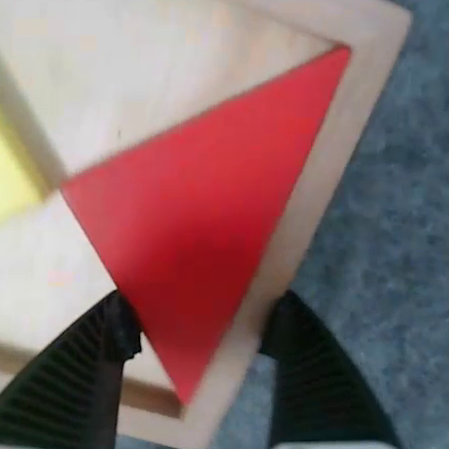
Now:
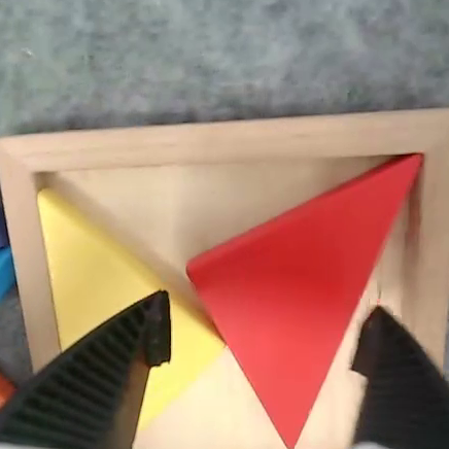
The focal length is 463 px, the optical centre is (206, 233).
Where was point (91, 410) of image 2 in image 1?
on the gripper
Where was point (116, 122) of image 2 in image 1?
out of view
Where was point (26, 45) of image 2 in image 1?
out of view
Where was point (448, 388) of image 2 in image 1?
on the gripper
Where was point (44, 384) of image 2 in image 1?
on the gripper
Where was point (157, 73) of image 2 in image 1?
out of view
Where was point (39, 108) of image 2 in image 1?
out of view
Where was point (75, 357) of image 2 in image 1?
on the gripper
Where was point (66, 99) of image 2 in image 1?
out of view
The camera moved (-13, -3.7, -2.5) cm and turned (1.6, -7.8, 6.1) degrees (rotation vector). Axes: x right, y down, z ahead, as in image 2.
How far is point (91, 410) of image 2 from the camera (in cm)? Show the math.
In image 1: it moves with the camera, so can't triangulate
Estimated depth ≈ 8.6 cm
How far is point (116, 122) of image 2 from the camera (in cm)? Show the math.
In image 1: out of view, so can't triangulate
Estimated depth ≈ 12.8 cm
